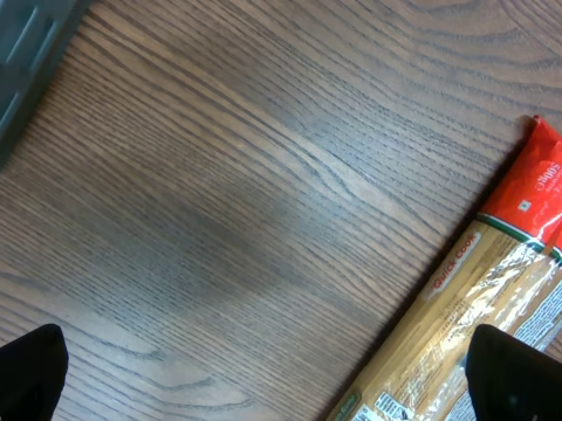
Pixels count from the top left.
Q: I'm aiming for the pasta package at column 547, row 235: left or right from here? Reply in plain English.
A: Relative to my fingers, the pasta package is on my right.
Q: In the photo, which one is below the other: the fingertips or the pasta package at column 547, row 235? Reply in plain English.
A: The fingertips appear below the pasta package at column 547, row 235 in the photo.
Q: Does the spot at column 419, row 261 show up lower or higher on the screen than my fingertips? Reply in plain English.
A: The spot at column 419, row 261 is higher in the camera image.
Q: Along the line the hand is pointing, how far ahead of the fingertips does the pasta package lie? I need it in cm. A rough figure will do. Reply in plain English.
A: Depth-wise, along the approach, the pasta package lies in front of the fingers by 12cm.
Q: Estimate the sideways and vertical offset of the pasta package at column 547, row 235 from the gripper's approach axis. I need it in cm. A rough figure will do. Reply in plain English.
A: In the gripper's frame, pointing the fingers straight at the pasta package at column 547, row 235 calls for a shift of 17cm to the right and 4cm down.
